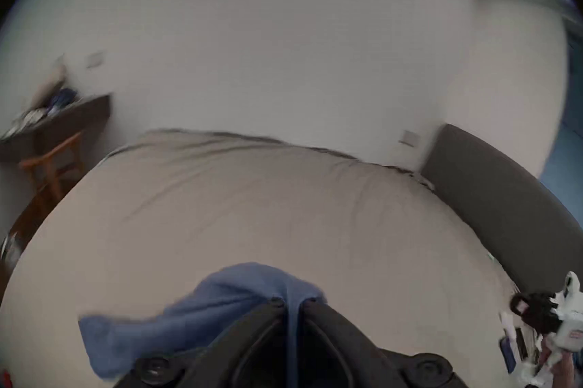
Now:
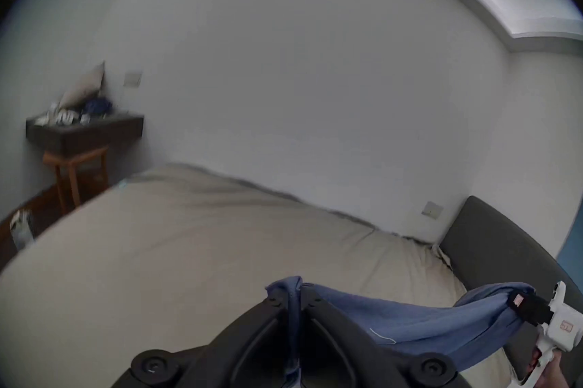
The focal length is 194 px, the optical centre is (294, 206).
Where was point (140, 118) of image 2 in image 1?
[107, 97]
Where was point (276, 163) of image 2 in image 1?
[250, 109]
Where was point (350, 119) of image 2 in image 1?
[318, 58]
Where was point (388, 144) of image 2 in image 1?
[358, 78]
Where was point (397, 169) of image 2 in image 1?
[369, 101]
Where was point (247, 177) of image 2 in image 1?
[224, 128]
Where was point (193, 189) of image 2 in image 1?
[174, 148]
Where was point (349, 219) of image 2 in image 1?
[330, 154]
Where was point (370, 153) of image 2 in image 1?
[341, 87]
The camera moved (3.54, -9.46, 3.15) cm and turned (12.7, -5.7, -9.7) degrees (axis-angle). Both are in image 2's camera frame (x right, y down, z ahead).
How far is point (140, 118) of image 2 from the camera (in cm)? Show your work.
Same point in image 1: (107, 97)
Lens distortion: too large to triangulate
Estimated depth: about 89.4 cm
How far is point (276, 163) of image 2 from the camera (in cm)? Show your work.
Same point in image 1: (250, 109)
Lens distortion: too large to triangulate
Estimated depth: about 104.6 cm
